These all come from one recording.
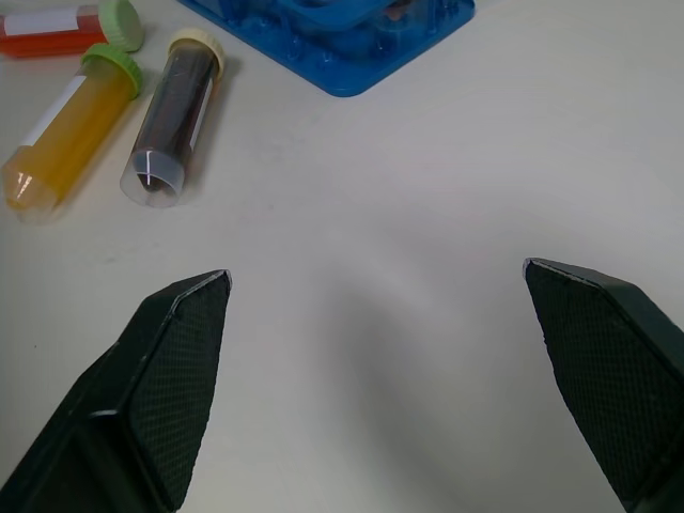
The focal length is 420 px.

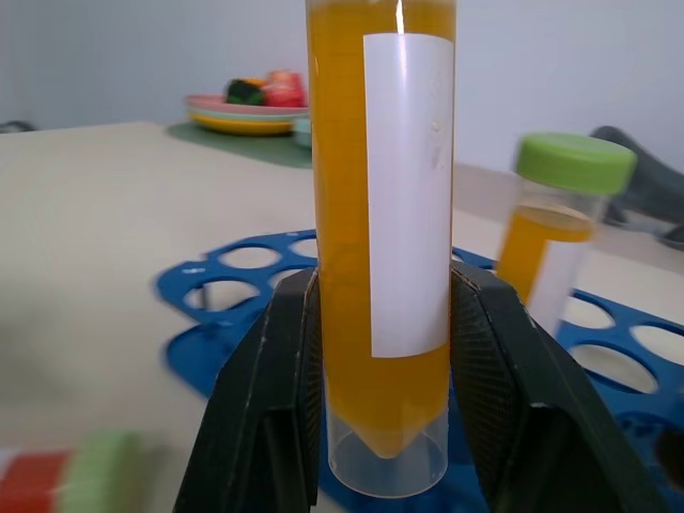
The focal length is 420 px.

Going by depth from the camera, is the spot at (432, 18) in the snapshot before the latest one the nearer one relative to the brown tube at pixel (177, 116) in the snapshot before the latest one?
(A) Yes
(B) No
(B) No
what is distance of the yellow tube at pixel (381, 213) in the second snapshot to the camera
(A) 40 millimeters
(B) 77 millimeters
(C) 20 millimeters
(B) 77 millimeters
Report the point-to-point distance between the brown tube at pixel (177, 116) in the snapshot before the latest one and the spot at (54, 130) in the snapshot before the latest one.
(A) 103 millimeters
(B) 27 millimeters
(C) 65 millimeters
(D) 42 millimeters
(C) 65 millimeters
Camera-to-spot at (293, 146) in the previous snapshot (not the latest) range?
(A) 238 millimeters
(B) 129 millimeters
(A) 238 millimeters
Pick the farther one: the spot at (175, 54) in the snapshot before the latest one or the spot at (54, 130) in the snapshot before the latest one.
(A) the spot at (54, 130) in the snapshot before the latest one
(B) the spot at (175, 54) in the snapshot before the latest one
(B) the spot at (175, 54) in the snapshot before the latest one
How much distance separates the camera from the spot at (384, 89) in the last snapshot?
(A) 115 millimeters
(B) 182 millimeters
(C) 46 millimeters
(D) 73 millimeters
(D) 73 millimeters
